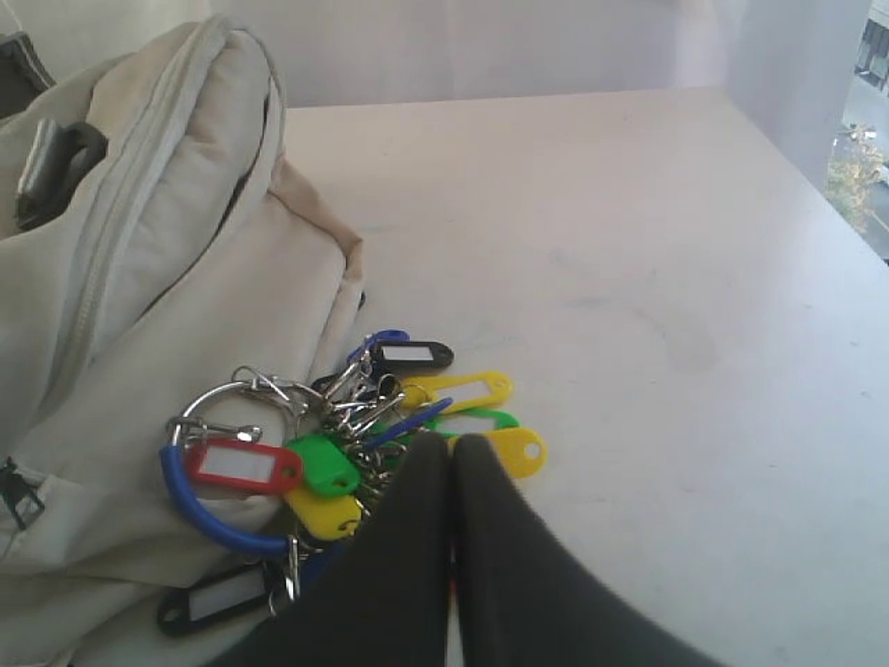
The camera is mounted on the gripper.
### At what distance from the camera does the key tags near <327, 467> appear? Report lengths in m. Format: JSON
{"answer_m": 0.298}

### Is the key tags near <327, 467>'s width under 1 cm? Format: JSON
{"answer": false}

